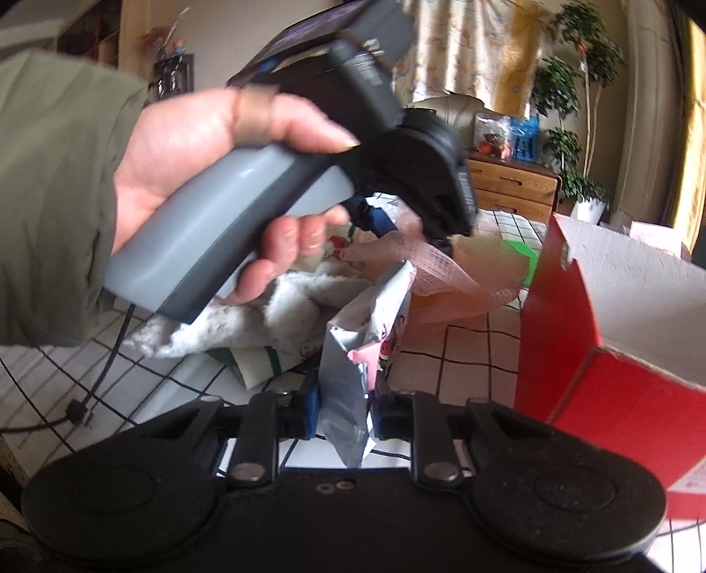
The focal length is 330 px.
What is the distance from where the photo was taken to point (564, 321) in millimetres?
161

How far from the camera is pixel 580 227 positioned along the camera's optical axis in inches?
9.32

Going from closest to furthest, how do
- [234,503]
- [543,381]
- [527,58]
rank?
[234,503], [543,381], [527,58]

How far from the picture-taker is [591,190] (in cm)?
126.3

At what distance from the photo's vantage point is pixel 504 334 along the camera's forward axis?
28.5 centimetres

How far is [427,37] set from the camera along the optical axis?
1.317 metres

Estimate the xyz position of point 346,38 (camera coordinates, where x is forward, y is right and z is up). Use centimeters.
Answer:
(10.8, -0.1, 11.2)

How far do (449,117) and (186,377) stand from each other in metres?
1.955

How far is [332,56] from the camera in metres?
0.107

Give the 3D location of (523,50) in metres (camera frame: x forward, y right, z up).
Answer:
(1.190, 0.946, 1.343)

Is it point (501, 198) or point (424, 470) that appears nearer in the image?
point (424, 470)

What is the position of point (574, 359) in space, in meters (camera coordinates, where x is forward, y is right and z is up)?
(0.128, 0.109, -0.028)

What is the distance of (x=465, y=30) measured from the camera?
1.230 m

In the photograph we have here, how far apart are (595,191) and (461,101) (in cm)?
89.7

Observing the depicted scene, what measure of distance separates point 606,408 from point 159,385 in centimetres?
28.7

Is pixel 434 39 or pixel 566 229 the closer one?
pixel 566 229

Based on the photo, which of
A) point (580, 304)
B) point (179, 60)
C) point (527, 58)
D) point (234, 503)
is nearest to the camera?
point (234, 503)

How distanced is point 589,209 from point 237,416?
1.844 m

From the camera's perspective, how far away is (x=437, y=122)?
13.7 cm

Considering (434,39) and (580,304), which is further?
(434,39)

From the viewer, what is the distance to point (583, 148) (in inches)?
50.71

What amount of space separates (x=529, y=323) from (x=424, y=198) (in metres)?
0.165

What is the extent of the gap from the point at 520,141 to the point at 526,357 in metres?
1.764
